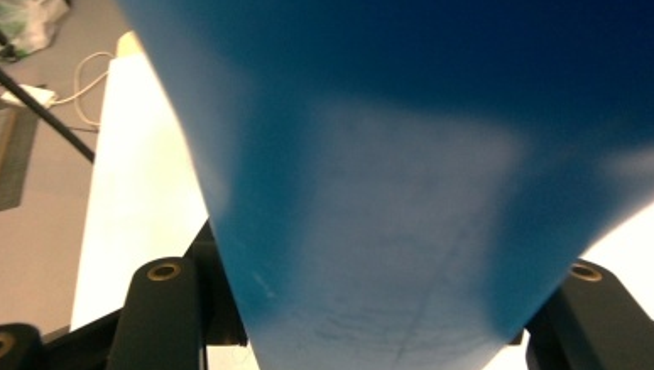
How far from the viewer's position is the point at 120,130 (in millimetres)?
366

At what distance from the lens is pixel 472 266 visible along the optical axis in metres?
0.054

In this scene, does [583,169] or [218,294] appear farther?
[218,294]

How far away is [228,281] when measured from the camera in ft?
0.244

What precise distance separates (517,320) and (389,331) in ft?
0.081

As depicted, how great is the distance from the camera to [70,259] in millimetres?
951

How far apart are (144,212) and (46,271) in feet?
2.875

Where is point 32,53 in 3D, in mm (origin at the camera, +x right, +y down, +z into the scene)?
(-1342, -602, 1616)

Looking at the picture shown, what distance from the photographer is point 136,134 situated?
360mm

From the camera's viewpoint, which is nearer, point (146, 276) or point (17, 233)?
point (146, 276)

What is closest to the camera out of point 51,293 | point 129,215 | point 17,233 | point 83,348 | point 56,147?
point 83,348

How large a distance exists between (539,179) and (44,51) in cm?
213.9

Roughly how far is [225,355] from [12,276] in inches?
40.42

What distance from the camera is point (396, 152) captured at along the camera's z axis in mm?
41

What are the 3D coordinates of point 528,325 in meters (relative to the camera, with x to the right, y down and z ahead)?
(0.040, 0.028, 0.075)

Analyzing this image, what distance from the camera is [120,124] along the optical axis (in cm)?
37.1

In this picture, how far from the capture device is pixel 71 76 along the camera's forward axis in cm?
149.4
